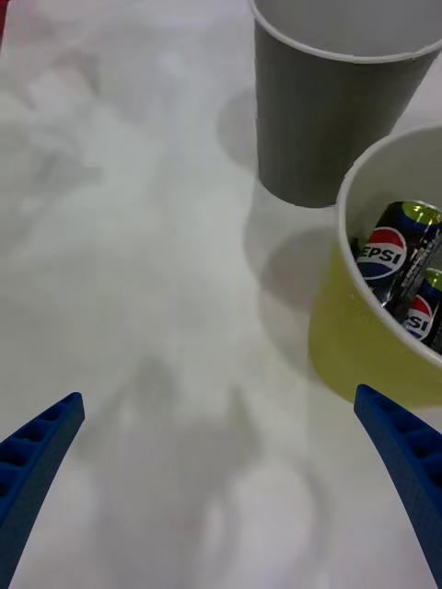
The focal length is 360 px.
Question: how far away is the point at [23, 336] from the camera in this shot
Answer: about 43 cm

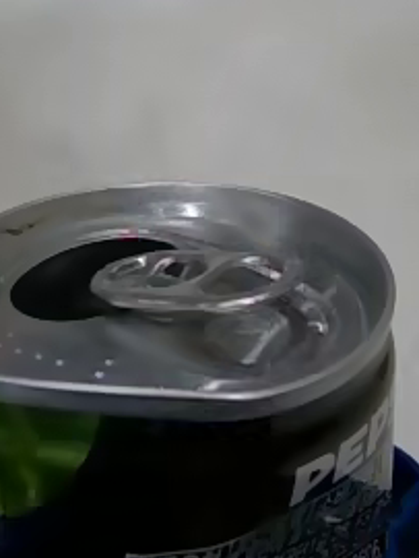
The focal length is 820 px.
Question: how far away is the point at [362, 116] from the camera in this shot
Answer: about 33 cm

